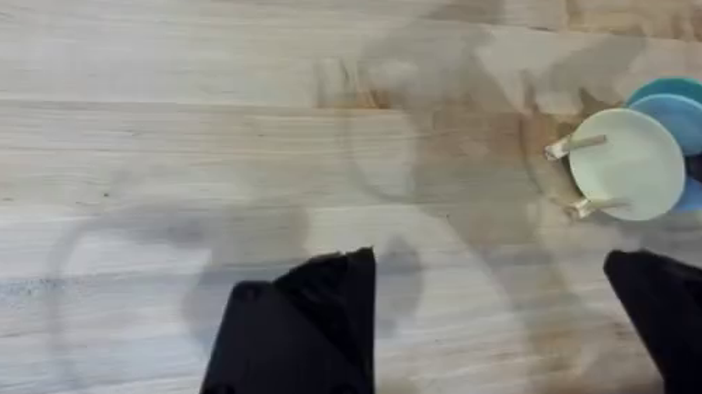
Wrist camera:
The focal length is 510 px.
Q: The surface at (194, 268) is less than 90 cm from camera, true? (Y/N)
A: Y.
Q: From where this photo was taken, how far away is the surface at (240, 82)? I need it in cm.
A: Somewhere near 45.9 cm.
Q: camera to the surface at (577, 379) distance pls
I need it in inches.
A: I'd estimate 20.8 in.
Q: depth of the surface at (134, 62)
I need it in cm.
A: Around 43.7 cm.
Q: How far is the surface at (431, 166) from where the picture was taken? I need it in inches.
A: The camera is 19.7 in from the surface at (431, 166).
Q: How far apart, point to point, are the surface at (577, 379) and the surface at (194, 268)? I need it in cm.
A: 40.9 cm or so.
